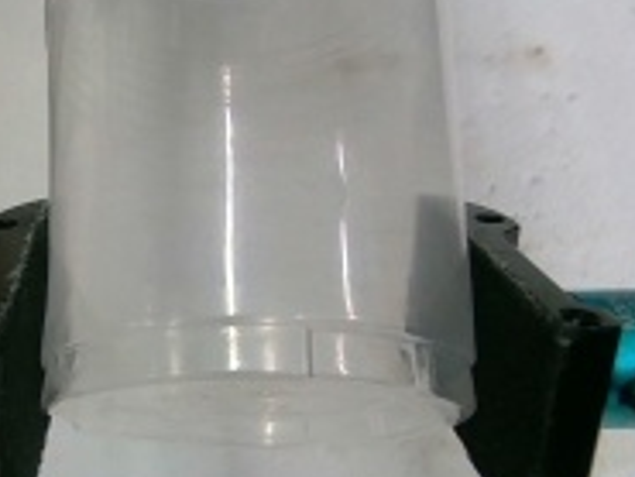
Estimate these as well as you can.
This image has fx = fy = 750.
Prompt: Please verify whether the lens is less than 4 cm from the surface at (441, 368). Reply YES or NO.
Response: NO.

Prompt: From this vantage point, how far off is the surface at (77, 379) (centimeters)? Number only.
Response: 7.9

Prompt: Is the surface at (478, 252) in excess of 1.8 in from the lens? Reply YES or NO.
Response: YES.

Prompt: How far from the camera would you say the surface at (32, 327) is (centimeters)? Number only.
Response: 8.5

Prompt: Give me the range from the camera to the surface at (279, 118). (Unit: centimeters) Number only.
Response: 8.1

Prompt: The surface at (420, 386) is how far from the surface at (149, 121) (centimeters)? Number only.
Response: 4.1

